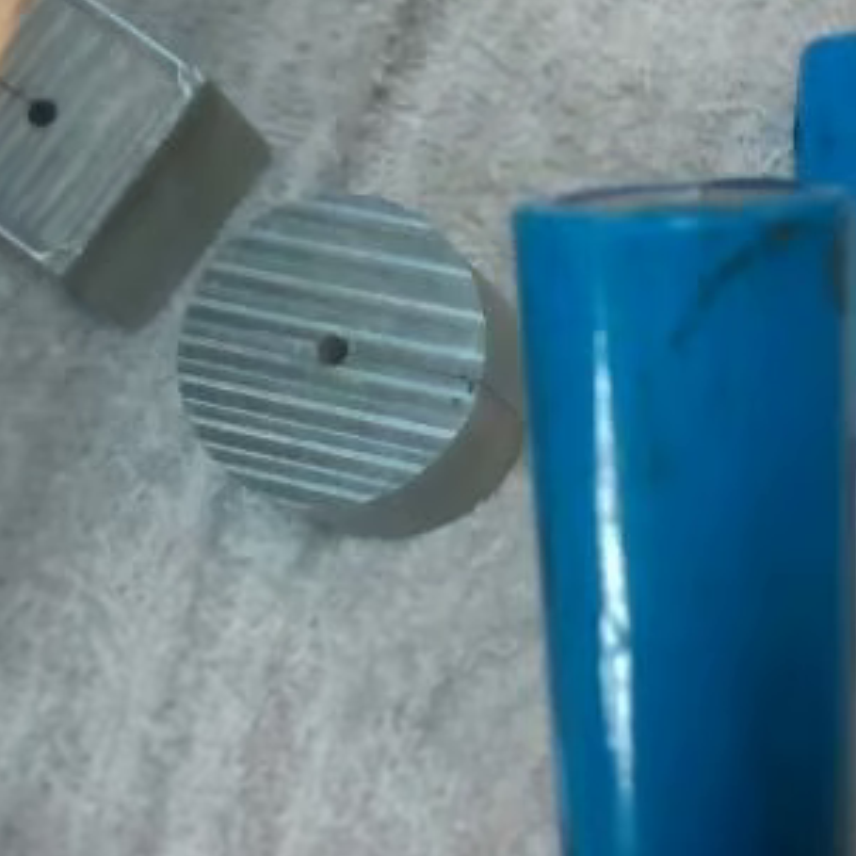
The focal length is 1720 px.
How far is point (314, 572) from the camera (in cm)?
28.7
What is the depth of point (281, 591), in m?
0.29
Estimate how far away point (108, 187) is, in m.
0.27
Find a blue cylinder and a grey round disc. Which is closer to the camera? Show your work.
Blue cylinder: at (685, 314), depth ≈ 7.4 cm
Grey round disc: at (346, 346), depth ≈ 26.2 cm
Compare the depths: 7.4 < 26.2
Closer to the camera: blue cylinder
